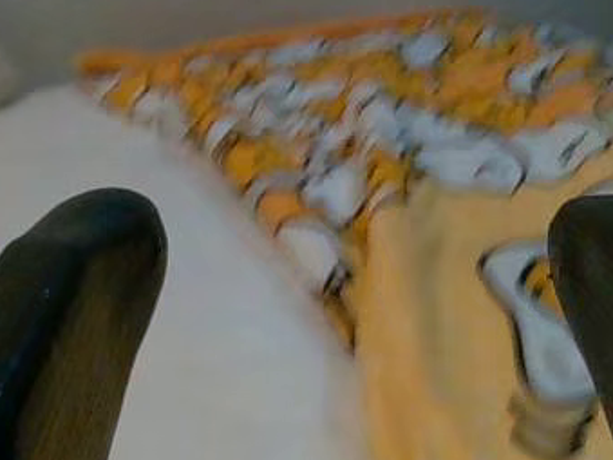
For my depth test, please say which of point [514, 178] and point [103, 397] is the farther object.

Point [514, 178] is more distant.

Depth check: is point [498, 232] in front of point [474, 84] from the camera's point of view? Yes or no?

Yes

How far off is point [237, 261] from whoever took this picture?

It's about 63.2 centimetres away.

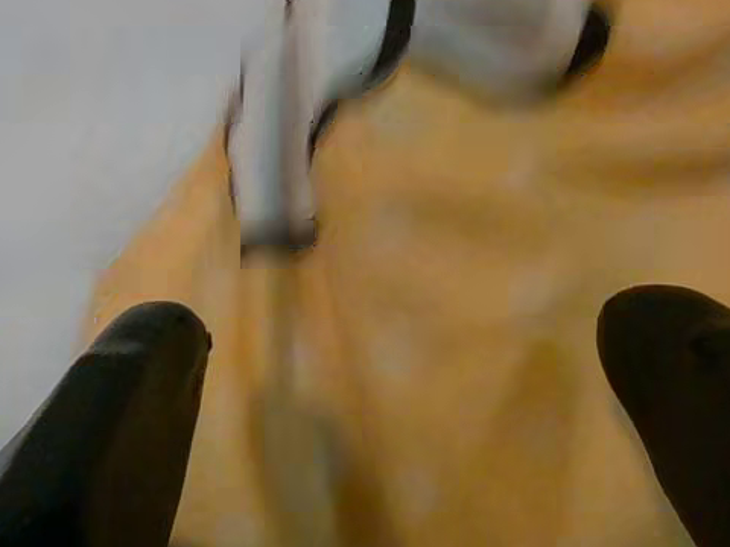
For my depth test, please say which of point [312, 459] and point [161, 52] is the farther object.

Point [161, 52] is more distant.

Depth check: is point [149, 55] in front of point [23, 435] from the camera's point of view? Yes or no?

No

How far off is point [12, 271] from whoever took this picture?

It's about 16.1 centimetres away.

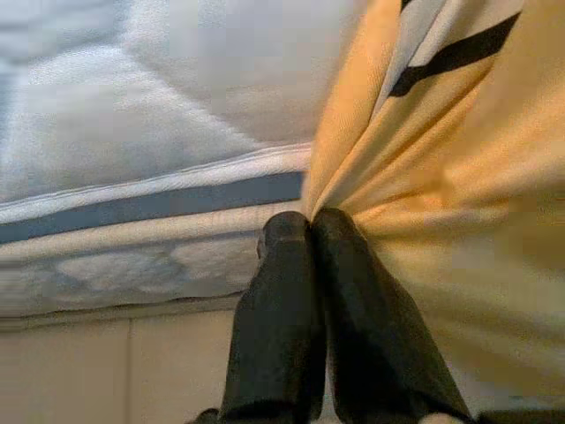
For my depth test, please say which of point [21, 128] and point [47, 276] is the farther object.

Point [47, 276] is more distant.

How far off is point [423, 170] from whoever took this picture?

It's about 9.1 centimetres away.

